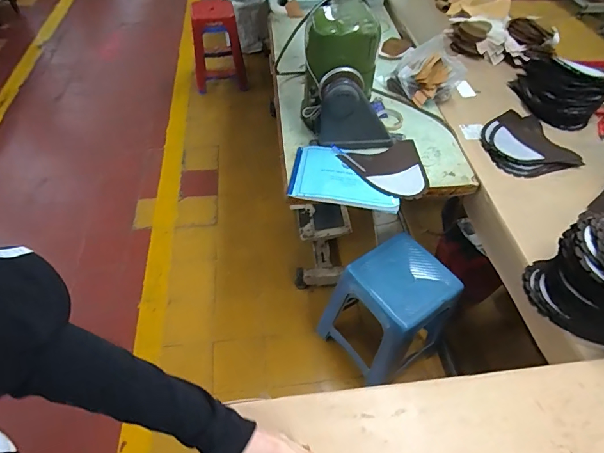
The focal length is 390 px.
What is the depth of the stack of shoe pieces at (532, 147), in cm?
117.5
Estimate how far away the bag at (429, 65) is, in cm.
126.3
